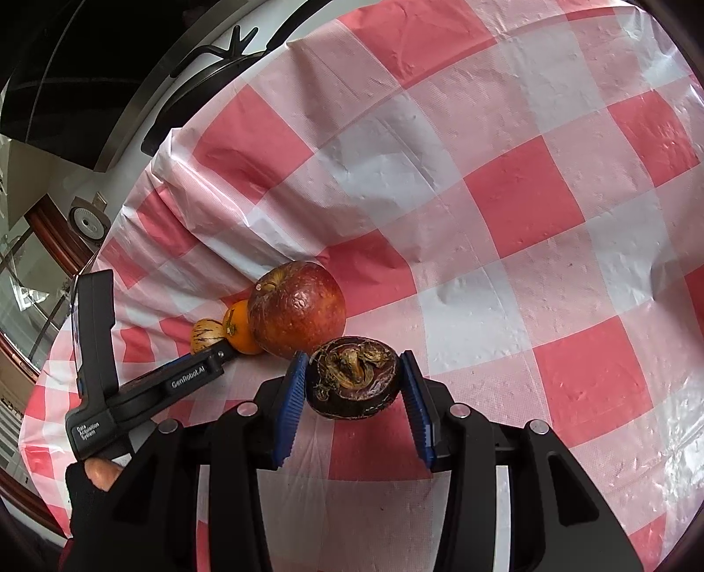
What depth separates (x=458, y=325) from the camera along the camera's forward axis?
0.478 ft

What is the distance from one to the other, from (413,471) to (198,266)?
204 millimetres

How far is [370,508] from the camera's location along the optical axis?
0.099 metres

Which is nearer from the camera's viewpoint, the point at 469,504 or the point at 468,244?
the point at 469,504

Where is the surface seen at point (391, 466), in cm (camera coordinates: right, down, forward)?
(1.8, 8.6, 11.1)

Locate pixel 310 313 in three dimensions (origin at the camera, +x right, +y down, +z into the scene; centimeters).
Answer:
(-2.4, 1.3, 14.8)

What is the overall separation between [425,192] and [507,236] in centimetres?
5.2

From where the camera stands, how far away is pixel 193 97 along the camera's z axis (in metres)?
0.276

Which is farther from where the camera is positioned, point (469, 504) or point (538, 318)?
point (538, 318)

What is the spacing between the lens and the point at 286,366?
19.4 centimetres

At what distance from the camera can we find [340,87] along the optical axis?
0.101 m

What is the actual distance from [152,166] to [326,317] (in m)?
0.154

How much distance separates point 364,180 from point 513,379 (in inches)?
4.94

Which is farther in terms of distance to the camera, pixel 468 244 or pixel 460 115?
pixel 468 244

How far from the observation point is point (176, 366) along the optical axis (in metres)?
0.138

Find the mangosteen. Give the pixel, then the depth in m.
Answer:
[353, 377], 0.102 m

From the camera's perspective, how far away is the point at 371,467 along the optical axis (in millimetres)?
115

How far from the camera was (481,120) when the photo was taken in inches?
4.06
